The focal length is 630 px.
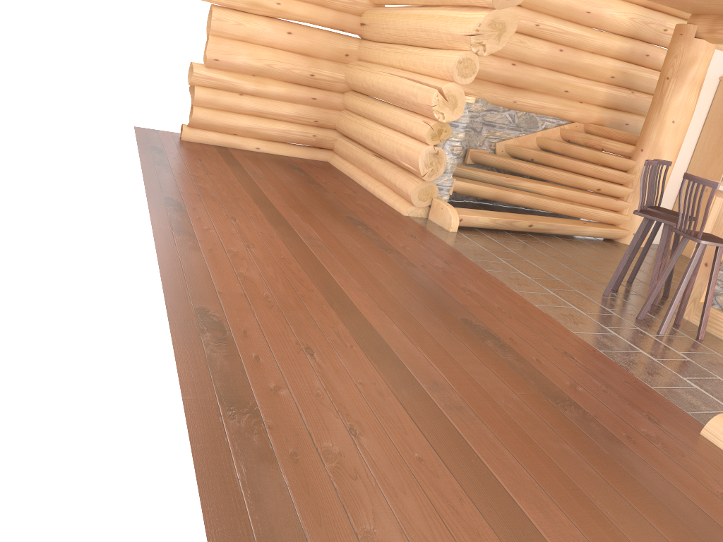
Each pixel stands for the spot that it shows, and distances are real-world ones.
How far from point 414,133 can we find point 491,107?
1927mm

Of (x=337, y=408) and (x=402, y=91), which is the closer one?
(x=337, y=408)

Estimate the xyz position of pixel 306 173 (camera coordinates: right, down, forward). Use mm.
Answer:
(-784, -1373, 8852)

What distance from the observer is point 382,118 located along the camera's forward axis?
8490 millimetres

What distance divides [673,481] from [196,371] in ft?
8.09

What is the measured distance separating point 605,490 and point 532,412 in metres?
0.65

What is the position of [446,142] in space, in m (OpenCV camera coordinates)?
(1.02, -1.54, 7.50)

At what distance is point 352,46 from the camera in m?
9.71

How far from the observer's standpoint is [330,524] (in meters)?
2.36

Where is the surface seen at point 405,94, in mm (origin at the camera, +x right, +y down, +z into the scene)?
(545, -2174, 7728)

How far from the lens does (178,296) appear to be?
4.04 meters

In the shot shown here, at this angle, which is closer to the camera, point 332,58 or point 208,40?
point 208,40

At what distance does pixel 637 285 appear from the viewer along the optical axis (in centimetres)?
669

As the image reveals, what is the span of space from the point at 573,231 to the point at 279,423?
6.31m

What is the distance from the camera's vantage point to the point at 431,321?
4509mm

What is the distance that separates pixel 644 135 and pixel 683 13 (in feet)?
7.84

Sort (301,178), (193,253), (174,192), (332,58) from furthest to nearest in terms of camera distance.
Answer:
(332,58), (301,178), (174,192), (193,253)

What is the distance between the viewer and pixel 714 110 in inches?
336

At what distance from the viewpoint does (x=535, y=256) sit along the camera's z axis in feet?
22.9

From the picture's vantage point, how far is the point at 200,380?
10.3 ft

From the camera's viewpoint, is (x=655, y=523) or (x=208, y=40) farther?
(x=208, y=40)

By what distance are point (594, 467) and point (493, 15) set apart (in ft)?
16.5

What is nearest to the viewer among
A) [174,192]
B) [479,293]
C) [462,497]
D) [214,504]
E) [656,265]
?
[214,504]
